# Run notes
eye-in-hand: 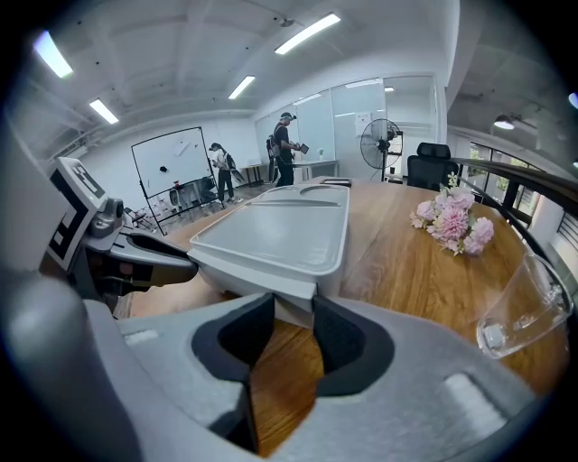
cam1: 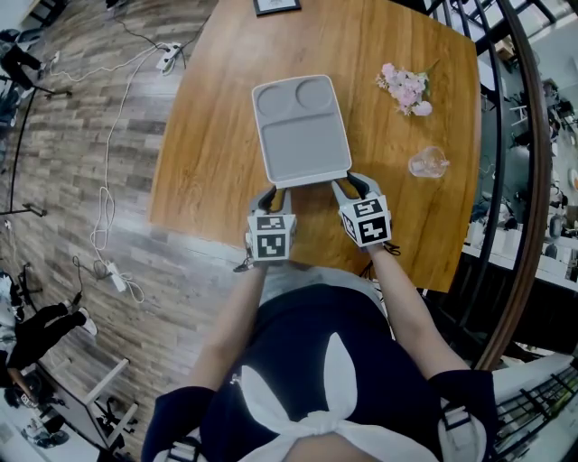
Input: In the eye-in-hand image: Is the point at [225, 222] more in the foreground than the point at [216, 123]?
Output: yes
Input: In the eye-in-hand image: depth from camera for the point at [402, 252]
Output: 20.5 cm
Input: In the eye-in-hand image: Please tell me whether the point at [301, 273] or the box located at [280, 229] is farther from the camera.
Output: the box located at [280, 229]
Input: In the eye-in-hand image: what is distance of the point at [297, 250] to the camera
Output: 12.7 cm
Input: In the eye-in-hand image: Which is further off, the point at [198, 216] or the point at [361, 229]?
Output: the point at [198, 216]
